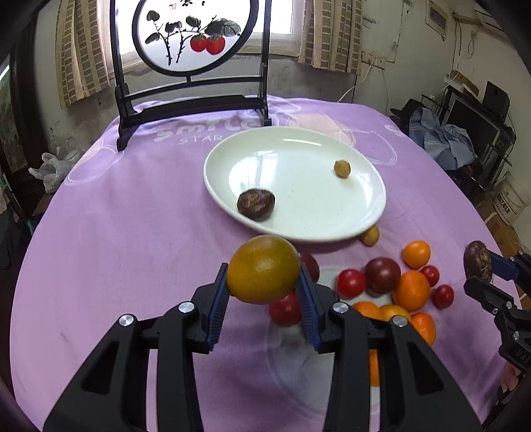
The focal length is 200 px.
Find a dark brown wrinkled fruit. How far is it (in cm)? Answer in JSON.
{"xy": [255, 204], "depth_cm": 21.8}
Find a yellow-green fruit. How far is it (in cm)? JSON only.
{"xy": [264, 269], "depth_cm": 9.5}
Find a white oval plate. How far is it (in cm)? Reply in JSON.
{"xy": [318, 206], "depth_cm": 25.8}
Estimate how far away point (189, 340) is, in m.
0.07
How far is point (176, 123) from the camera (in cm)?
41.8
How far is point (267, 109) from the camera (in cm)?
40.1
